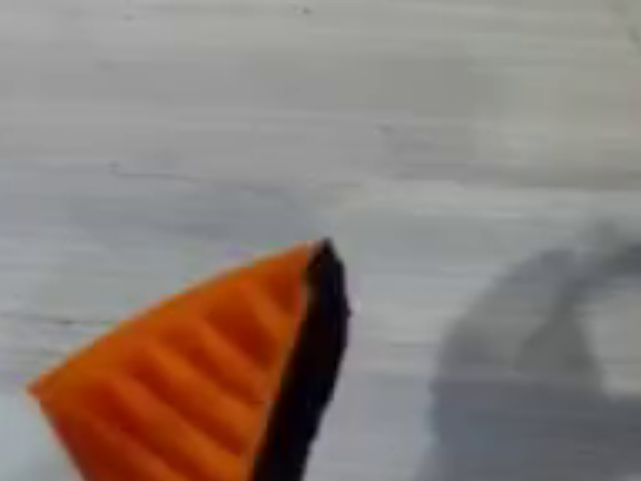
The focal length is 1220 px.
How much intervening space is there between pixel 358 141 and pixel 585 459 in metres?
0.110

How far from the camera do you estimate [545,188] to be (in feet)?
1.110

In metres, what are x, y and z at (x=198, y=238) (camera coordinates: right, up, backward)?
(-0.033, 0.001, -0.364)

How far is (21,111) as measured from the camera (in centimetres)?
37.9

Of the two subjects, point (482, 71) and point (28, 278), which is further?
point (28, 278)

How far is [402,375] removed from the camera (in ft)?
1.143

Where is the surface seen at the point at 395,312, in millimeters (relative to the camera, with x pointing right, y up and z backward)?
(21, -20, -349)

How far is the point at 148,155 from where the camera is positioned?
1.210 feet

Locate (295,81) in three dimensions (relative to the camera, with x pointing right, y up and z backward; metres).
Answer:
(-0.006, 0.045, -0.358)

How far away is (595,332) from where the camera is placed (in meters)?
0.334

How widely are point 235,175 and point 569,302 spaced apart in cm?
10.2

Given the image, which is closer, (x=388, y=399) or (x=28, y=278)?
(x=388, y=399)

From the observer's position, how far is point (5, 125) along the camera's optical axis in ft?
1.247

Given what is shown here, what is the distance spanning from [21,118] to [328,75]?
0.296 feet

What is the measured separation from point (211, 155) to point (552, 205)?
0.099 m

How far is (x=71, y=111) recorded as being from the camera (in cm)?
37.5

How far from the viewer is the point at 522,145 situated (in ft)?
1.117

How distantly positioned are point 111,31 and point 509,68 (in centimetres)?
11.5

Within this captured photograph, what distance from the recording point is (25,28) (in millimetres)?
379

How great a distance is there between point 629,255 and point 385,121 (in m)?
0.079
